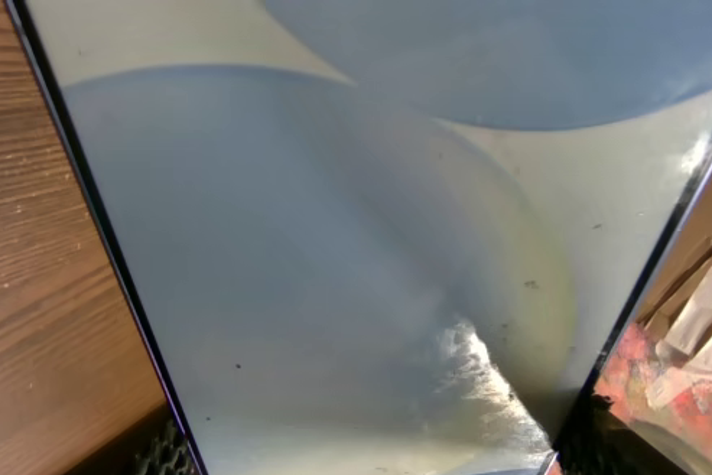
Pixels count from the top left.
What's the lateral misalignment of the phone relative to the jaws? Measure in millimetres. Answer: 5 millimeters right
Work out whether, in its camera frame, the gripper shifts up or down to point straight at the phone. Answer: up
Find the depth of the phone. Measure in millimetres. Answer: 61 millimeters
